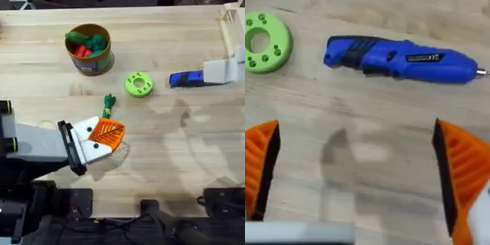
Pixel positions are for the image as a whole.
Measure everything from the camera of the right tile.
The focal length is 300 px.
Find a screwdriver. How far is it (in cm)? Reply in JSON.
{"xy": [399, 57], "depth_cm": 38.9}
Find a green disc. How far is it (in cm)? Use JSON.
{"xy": [259, 42], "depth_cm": 43.8}
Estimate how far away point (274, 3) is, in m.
0.45
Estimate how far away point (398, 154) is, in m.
0.42
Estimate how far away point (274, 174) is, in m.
0.42
